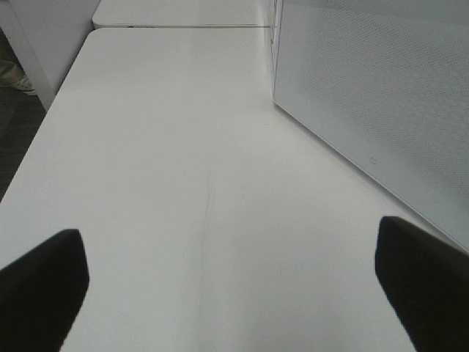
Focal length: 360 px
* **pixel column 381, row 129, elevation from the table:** 8.1 cm
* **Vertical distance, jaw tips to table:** 25.1 cm
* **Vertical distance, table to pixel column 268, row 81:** 0.0 cm
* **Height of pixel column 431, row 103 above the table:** 14.0 cm
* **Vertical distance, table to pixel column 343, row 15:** 17.7 cm
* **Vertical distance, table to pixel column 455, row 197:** 6.2 cm
